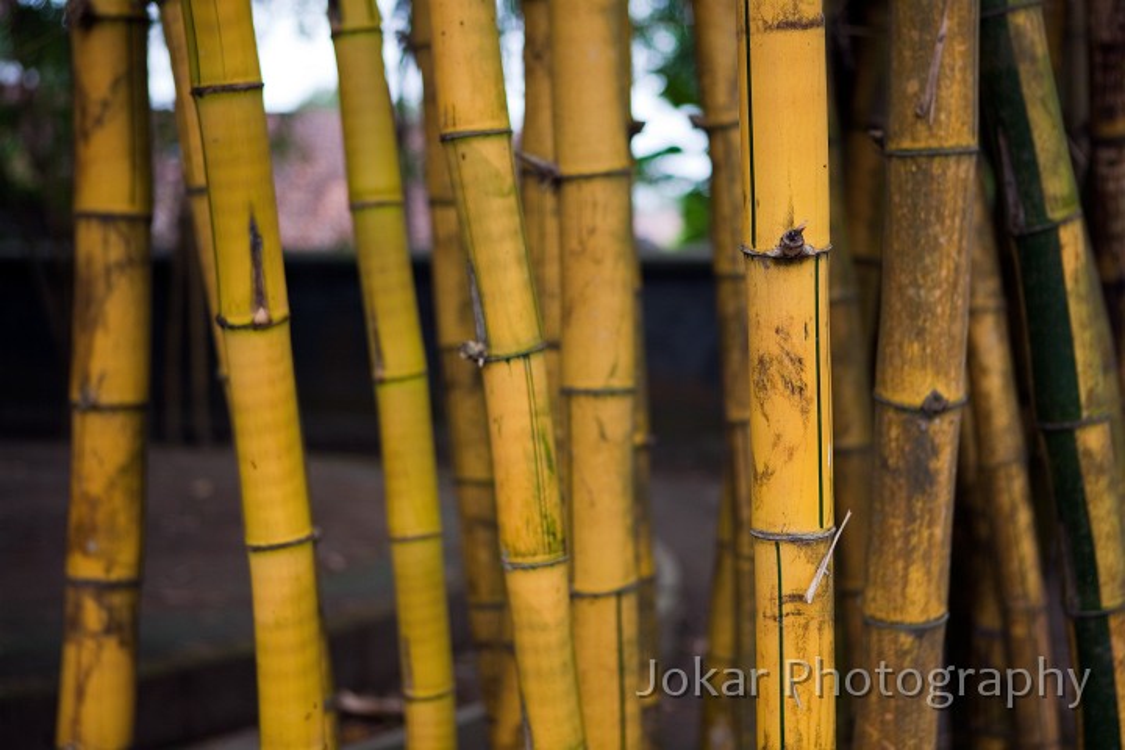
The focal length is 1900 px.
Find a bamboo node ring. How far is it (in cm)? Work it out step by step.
Location: (792, 535)
Endpoints: (750, 535), (835, 533)
Size in the image = sqrt((835 - 750)^2 + (535 - 533)^2) = 85 px
Actual size ≈ 7.5 cm
Depth = focal length * actual size / size in the image = 1900 * 7.5 / 85 = 167.6 cm
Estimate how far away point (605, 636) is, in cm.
201.8
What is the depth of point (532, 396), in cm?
179.4
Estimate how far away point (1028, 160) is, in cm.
197.3
